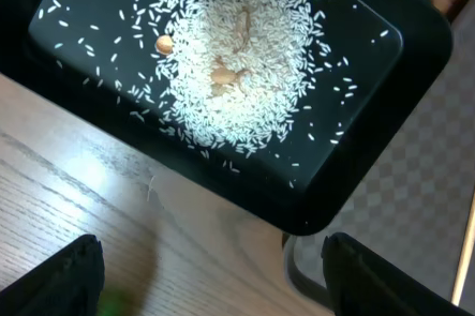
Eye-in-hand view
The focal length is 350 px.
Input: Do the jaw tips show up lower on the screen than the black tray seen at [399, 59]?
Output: yes
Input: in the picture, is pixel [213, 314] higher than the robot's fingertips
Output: no
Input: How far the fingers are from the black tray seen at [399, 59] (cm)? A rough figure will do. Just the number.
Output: 25
